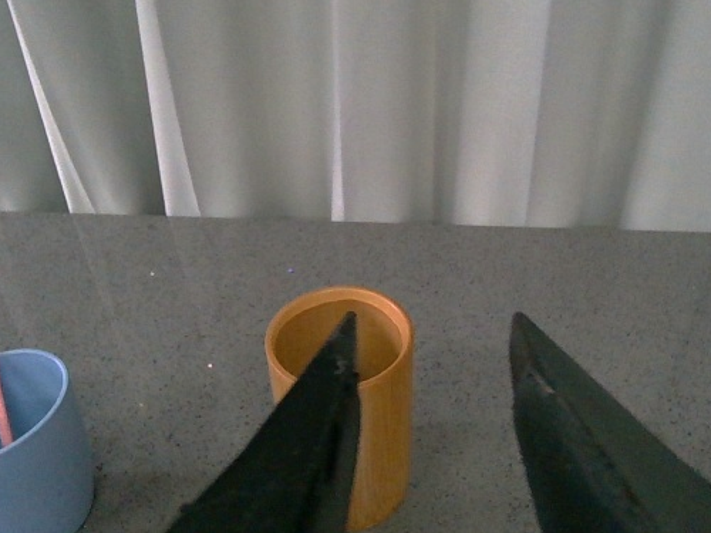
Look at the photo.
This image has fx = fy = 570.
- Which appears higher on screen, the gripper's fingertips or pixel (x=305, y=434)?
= the gripper's fingertips
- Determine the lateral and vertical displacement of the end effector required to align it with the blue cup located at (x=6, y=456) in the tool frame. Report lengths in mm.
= left by 195, down by 184
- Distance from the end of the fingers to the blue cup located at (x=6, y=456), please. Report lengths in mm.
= 287
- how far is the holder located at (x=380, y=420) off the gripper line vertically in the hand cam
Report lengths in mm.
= down by 181
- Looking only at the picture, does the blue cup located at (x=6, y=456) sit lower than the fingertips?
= yes
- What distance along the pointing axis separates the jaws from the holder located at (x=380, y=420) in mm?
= 125
